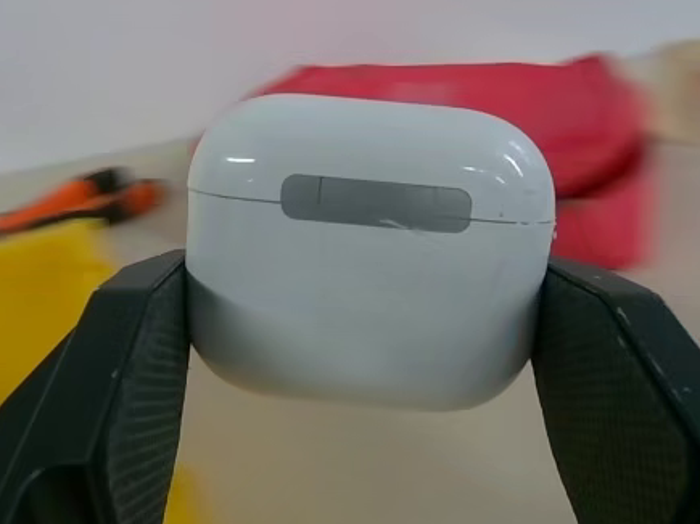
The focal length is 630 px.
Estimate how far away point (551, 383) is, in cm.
9.0
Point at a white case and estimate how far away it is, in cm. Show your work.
Position in the image: (372, 248)
Endpoints: (188, 236), (545, 268)
Size in the image = √((545 − 188)² + (268 − 236)²) = 358 px
True size ≈ 5.0 cm
Distance = focal length × true size ÷ size in the image = 630 × 5.0 ÷ 358 = 8.8 cm
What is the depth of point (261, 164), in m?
0.085
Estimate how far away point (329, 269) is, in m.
0.087
